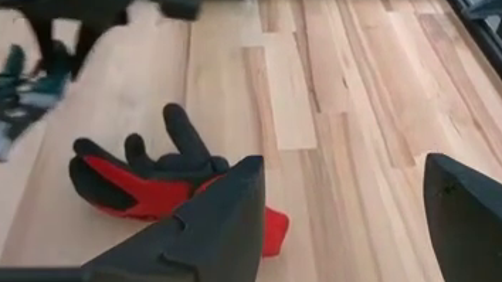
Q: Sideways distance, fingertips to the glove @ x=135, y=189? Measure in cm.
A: For the glove @ x=135, y=189: 14.3 cm left.
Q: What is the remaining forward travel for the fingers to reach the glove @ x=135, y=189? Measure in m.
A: Still 0.213 m.
